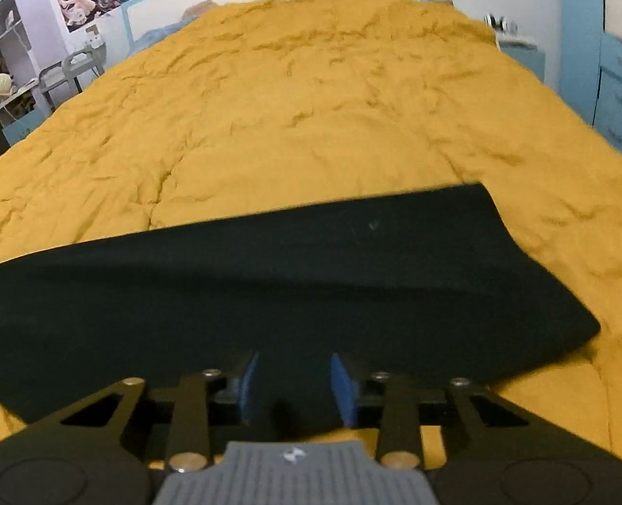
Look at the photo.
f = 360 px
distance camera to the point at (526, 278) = 22 cm
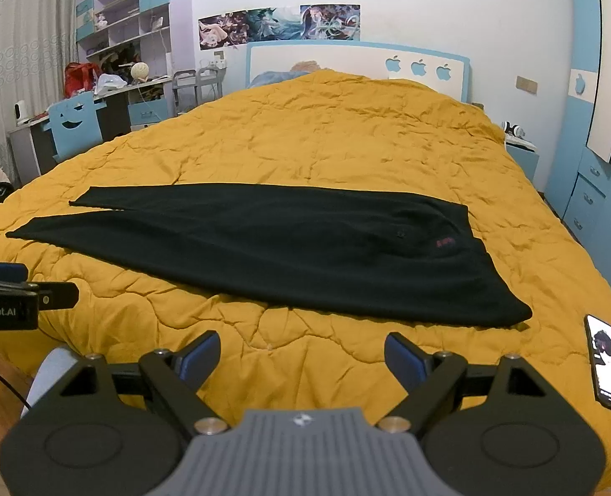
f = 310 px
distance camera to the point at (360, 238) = 46 cm
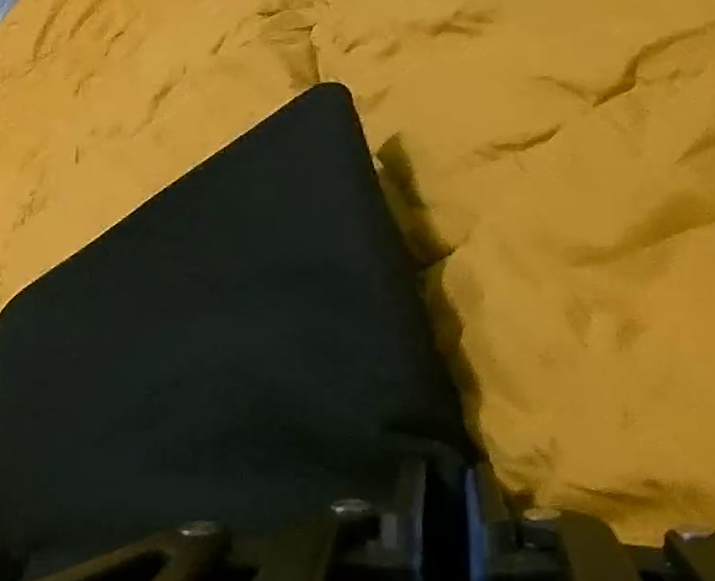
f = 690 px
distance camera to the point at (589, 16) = 27 cm
